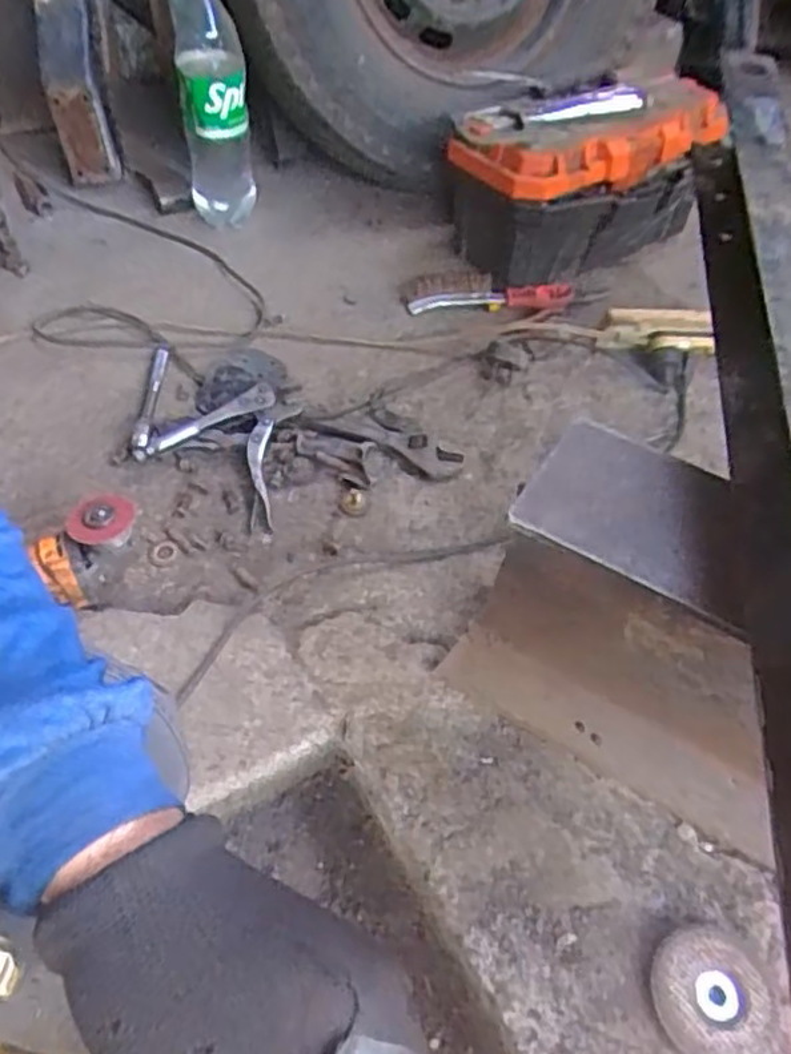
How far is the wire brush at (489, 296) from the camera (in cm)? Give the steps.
Opposite edges: (403, 296), (573, 290)
True span across the line of sight ≈ 24.8 cm
Apparent span = √((573 - 403)² + (296 - 290)²) = 170 px
Focal length ≈ 800 px
Depth = focal length · true span / apparent span = 800 · 24.8 / 170 = 116.7 cm
